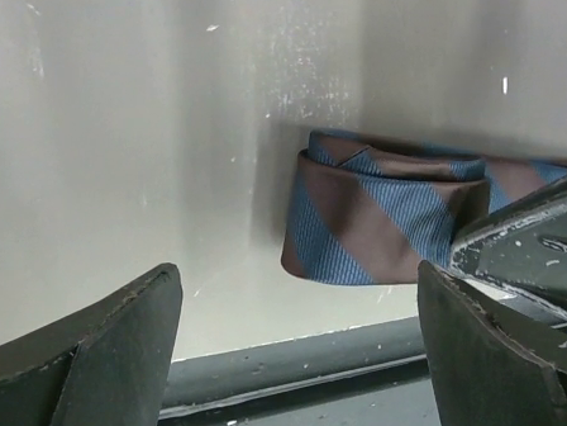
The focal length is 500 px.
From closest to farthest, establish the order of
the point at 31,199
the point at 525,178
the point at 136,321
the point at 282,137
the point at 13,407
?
the point at 13,407 < the point at 136,321 < the point at 31,199 < the point at 282,137 < the point at 525,178

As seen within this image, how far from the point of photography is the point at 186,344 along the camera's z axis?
22.5cm

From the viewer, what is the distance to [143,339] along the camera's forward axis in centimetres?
11.6

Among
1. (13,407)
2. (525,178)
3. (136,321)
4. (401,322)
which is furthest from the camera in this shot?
(401,322)

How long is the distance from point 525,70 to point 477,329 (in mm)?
186

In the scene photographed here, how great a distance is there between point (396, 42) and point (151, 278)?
0.148 m

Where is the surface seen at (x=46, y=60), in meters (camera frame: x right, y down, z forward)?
(-0.084, -0.054, 0.175)

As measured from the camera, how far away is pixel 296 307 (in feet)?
0.778

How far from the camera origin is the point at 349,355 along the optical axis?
0.875 feet

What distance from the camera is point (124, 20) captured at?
179 millimetres

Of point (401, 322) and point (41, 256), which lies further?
point (401, 322)

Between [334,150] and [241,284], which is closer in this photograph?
[334,150]

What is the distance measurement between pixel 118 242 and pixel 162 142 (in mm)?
45

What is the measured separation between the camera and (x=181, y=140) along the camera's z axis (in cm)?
19.8

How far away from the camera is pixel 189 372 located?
0.774 ft

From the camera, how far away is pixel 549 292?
0.565 feet

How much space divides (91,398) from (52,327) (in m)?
0.017

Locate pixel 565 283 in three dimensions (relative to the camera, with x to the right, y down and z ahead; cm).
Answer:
(9.7, 2.4, 16.8)

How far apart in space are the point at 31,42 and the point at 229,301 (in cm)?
12.9

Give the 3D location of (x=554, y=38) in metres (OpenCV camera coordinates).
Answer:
(0.132, -0.085, 0.236)

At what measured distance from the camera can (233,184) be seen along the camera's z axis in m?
0.209

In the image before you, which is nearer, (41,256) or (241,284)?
(41,256)

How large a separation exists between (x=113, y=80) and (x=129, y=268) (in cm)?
7.6
